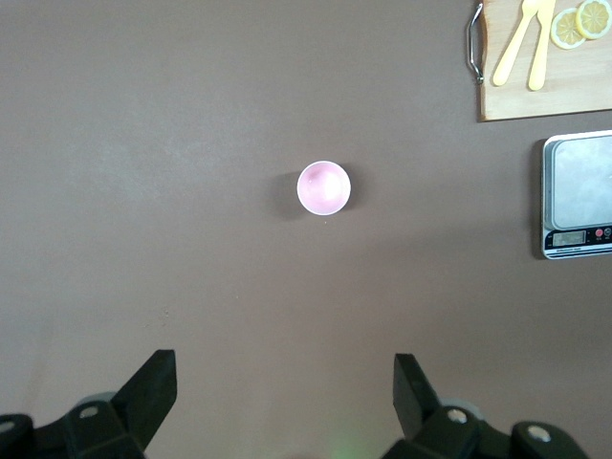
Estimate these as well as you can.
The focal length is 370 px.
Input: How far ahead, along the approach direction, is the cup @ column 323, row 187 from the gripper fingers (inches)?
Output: Approximately 16.8 inches.
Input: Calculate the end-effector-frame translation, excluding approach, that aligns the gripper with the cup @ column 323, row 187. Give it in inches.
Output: 1.3 inches to the right and 3.8 inches up, then it's aligned.
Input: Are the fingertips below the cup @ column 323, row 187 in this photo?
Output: Yes.
